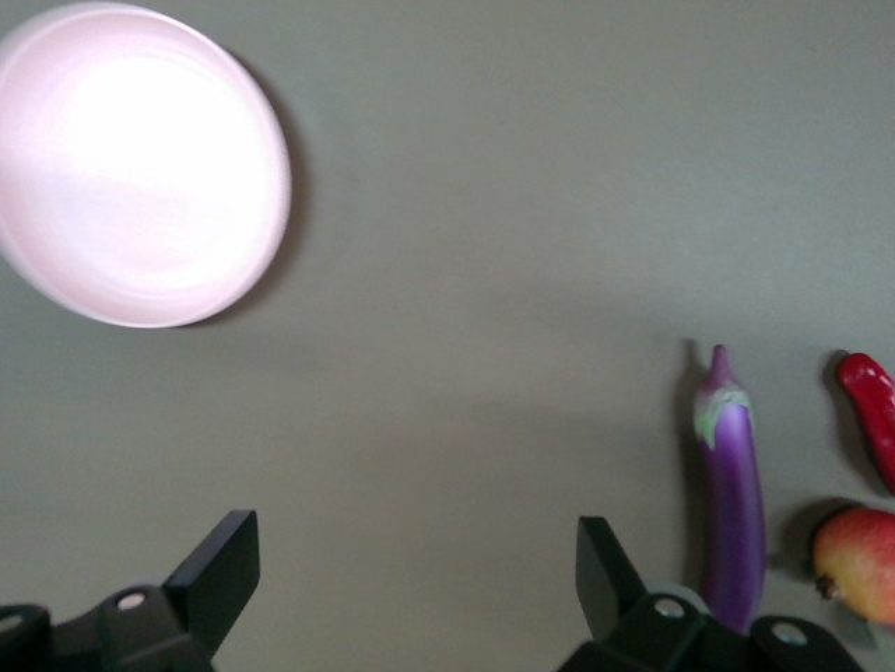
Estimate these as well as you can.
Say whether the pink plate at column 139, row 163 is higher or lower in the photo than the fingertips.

Higher.

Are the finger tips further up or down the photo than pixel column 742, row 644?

Up.

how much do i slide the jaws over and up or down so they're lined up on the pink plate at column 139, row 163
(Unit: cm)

Left 19.8 cm, then up 16.4 cm.

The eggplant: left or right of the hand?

Right.

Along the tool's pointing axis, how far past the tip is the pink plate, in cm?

Roughly 20.9 cm.

